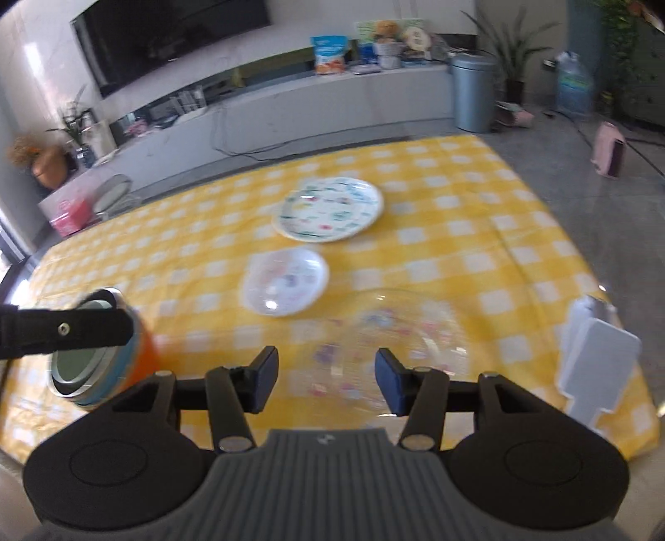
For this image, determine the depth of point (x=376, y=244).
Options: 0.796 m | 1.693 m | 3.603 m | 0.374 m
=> 0.374 m
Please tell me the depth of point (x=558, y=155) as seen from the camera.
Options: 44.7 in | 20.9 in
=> 44.7 in
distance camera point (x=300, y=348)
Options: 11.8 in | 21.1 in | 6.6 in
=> 11.8 in
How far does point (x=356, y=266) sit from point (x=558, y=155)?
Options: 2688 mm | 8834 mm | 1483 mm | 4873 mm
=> 1483 mm
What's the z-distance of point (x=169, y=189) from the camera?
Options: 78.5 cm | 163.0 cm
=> 163.0 cm
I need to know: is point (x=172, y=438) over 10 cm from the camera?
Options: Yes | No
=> No
